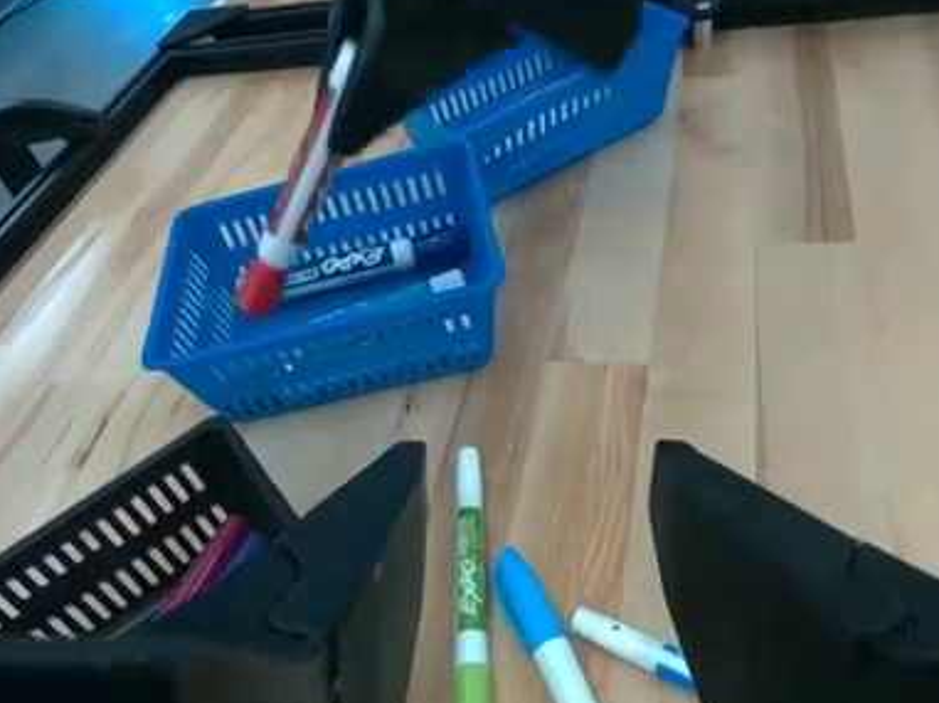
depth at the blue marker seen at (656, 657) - 25 centimetres
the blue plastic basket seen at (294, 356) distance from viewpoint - 33 centimetres
